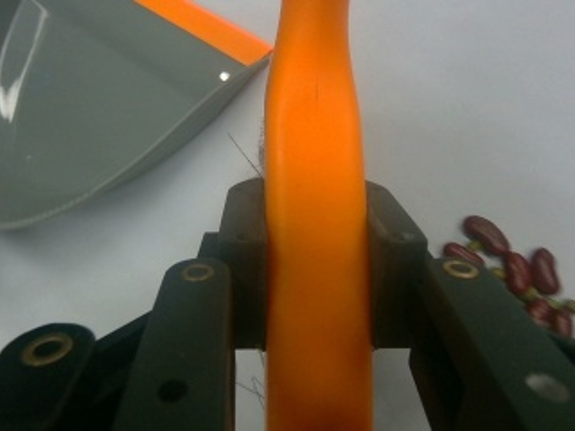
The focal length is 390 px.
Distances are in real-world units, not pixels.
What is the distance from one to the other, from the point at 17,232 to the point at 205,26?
5.72 inches

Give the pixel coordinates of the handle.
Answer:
(315, 180)

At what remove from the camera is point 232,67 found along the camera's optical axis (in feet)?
0.587

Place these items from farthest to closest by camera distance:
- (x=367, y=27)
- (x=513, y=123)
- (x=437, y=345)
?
(x=367, y=27)
(x=513, y=123)
(x=437, y=345)

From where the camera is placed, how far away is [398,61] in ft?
0.542

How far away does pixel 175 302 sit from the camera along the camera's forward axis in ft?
0.208

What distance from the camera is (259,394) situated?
151 millimetres

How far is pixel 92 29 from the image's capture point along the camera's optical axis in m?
0.210

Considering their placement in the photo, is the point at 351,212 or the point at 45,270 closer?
the point at 351,212

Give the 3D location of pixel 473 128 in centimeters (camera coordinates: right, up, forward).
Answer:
(7.1, 3.3, 15.2)

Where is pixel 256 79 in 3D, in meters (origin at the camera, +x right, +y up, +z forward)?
(-0.015, 0.063, 0.181)

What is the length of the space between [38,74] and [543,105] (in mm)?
248

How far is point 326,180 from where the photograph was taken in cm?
7.1

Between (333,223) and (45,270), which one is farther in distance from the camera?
(45,270)

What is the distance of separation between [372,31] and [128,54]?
0.123m

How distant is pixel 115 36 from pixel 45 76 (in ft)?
0.158

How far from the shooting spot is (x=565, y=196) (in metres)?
0.139

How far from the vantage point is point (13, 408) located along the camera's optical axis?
48mm
